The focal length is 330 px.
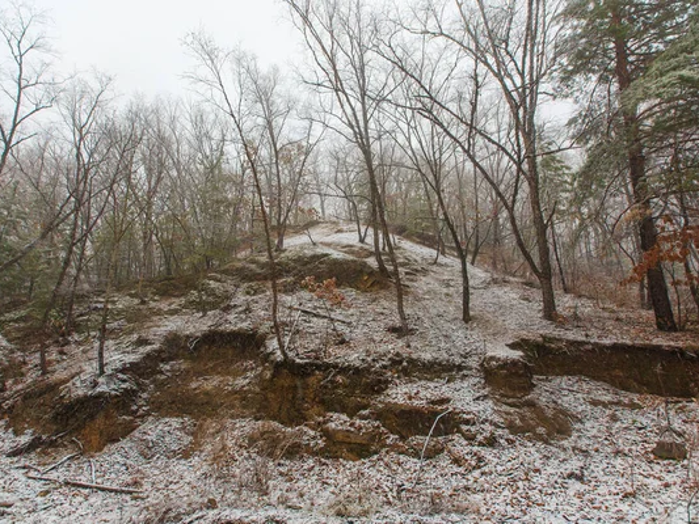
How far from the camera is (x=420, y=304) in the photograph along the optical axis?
391 inches

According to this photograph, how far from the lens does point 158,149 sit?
13.7 meters

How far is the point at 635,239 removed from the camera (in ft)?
41.7

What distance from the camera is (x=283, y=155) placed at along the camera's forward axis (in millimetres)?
13773

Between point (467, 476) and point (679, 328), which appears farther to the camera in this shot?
point (679, 328)

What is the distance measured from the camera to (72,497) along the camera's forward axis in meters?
4.83

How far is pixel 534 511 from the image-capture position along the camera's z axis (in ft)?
12.8

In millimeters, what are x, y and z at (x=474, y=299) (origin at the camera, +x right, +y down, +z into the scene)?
(3969, 1193, 10505)

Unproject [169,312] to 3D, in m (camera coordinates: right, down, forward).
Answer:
(-5.88, 1.65, 10.62)

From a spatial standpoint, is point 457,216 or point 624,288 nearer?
point 624,288

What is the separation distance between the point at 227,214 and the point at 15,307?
7.90 m

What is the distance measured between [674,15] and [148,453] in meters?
12.7

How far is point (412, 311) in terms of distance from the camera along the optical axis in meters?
9.45

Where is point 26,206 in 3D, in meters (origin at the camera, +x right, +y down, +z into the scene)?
(-13.45, -2.32, 13.44)

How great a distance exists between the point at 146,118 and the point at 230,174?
3.49 m

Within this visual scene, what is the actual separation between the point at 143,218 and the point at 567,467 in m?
14.8

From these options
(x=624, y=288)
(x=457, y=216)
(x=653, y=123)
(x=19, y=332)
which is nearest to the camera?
(x=653, y=123)

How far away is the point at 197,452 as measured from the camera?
577 centimetres

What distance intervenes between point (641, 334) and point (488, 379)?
384 cm

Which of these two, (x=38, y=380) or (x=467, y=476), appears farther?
(x=38, y=380)

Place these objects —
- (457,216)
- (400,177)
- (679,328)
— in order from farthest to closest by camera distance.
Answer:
1. (400,177)
2. (457,216)
3. (679,328)

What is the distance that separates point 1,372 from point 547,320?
13.8 m

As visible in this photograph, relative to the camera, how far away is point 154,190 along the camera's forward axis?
10897mm
